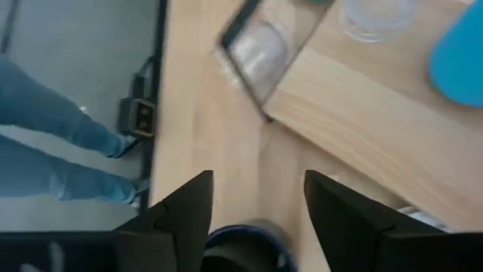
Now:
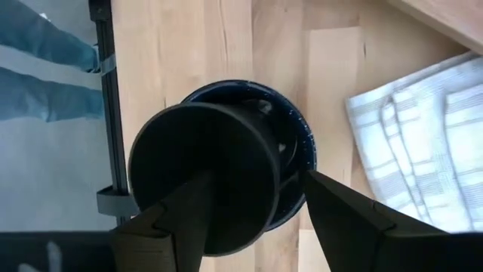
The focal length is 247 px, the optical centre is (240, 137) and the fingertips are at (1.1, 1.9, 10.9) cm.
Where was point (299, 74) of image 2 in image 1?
[294, 207]
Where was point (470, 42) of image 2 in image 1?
[408, 203]
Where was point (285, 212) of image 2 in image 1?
out of view
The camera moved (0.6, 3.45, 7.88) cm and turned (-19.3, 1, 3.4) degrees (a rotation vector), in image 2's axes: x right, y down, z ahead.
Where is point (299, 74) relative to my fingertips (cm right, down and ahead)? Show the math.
In image 1: (294, 207)
Lens distortion: small
With the camera's turn undone = (294, 207) rotated by (19.3, -1, -3.4) degrees = (289, 119)
Disparity in y = 119 - 74 = 45 px
Pixels from centre = 119 - 137 = -18 px
Depth = (focal length × move down - pixels from centre × move ahead) / disparity = (247 × 3.45 - (-18) × 7.88) / 45 = (852.15 - (-141.84)) / 45 = 993.99 / 45 = 22.1 cm
Right of the camera = (x - centre x) × depth / focal length = (299 - 240) × 22.1 / 247 = 5.3 cm
Down from the camera = (y - centre y) × depth / focal length = (74 - 137) × 22.1 / 247 = -5.6 cm
Offset = (right, down, depth) - fingertips = (5.3, -5.6, 22.1) - (1.1, 1.9, 10.9) = (4.2, -7.5, 11.2) cm
Is that point where the fingertips would close? no
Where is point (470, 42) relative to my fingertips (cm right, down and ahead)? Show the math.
In image 1: (408, 203)
Lens distortion: small
With the camera's turn undone = (408, 203) rotated by (19.3, -1, -3.4) degrees = (399, 109)
Disparity in x = 399 - 470 = -71 px
Pixels from centre = 399 - 240 = 159 px
Depth = (focal length × move right - pixels from centre × move ahead) / disparity = (247 × 0.6 - 159 × 7.88) / (-71) = (148.2 - 1252.92) / (-71) = -1104.72 / (-71) = 15.6 cm
Right of the camera ≈ 14.7 cm
Down from the camera ≈ -6.0 cm
Offset = (right, down, depth) - fingertips = (14.7, -6.0, 15.6) - (1.1, 1.9, 10.9) = (13.6, -7.9, 4.7) cm
Is that point where the fingertips would close? no
